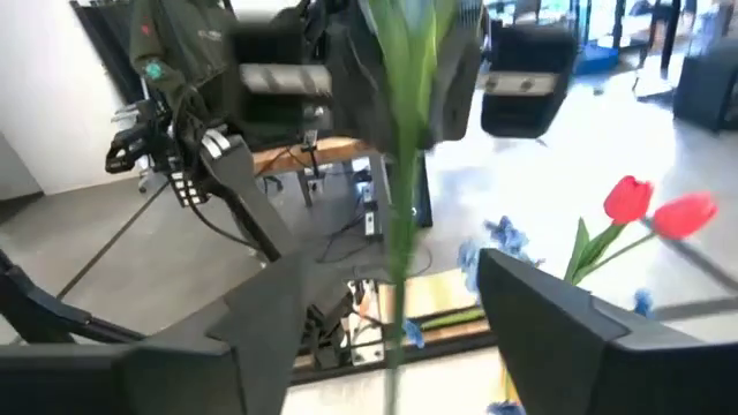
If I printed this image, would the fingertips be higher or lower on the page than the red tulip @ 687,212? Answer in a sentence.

In the image, the fingertips appear lower than the red tulip @ 687,212.

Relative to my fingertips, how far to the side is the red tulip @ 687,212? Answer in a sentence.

The lateral move that lines the hand up with the red tulip @ 687,212 is 27.8 cm right.

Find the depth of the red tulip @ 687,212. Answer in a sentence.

From the lens, the red tulip @ 687,212 is about 33.4 cm away.

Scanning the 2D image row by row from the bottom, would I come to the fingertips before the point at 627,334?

No.

